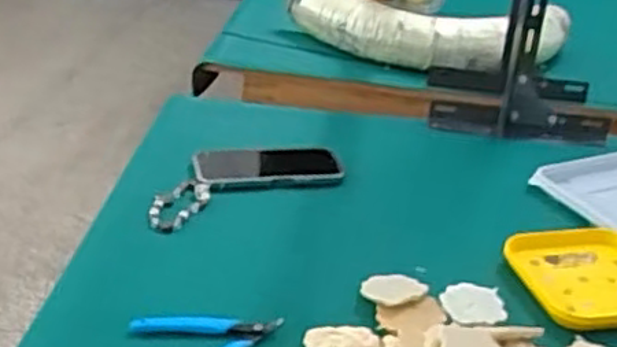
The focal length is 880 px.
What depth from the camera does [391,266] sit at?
0.84 metres

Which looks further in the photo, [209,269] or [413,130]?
[413,130]

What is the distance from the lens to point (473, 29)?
137.3 cm

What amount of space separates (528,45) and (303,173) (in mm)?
393

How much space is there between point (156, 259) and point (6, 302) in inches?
48.57

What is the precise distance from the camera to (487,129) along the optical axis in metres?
1.17

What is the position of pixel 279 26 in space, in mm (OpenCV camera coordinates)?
(-49, -245, 1484)

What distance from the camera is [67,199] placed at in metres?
2.38

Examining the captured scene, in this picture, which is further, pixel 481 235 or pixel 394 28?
pixel 394 28

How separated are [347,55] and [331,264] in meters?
0.64

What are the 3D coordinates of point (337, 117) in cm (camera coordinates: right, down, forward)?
(3.9, -7.5, 117.4)

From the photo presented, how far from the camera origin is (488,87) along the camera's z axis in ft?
4.30

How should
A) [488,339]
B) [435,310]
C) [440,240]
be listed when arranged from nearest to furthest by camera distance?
1. [488,339]
2. [435,310]
3. [440,240]

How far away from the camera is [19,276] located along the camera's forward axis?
202.2cm

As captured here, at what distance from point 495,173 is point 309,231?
0.27 metres

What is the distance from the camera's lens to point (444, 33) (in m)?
1.39

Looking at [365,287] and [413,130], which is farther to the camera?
[413,130]

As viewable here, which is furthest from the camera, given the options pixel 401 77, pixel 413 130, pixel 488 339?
pixel 401 77

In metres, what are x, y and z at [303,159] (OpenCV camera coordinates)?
(-0.005, -0.016, 1.023)

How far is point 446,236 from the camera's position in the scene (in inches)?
35.49

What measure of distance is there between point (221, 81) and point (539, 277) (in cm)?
67.5

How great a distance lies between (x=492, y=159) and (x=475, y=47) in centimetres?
31.7

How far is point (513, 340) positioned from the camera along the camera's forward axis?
72.2 cm
